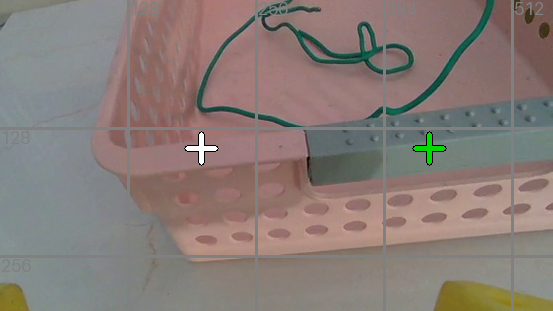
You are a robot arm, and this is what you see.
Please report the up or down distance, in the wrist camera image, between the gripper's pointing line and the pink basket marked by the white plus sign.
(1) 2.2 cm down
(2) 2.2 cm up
2
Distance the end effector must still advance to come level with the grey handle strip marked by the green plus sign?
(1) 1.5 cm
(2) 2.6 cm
2
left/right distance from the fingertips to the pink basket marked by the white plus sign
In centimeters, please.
0.8 cm left
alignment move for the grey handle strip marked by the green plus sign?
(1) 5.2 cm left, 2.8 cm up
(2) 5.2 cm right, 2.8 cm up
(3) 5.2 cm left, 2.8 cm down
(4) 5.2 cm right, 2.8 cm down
2
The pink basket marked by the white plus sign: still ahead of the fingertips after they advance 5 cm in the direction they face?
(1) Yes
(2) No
2
